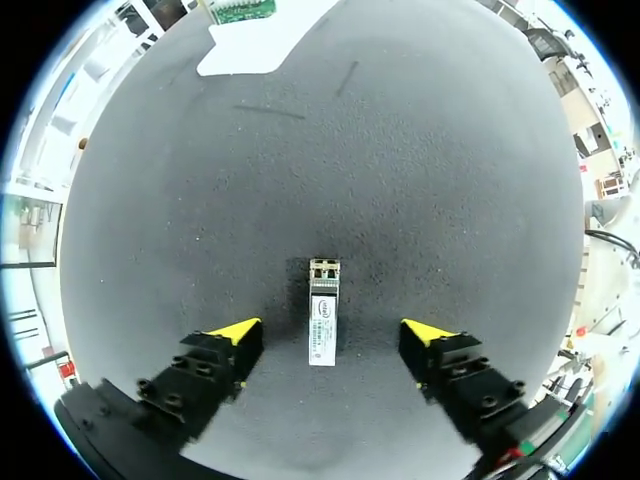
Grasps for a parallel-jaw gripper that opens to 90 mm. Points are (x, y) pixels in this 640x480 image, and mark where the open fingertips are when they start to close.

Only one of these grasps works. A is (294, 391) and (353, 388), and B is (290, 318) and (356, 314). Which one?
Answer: B

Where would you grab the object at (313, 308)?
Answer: [[289, 313], [357, 315]]

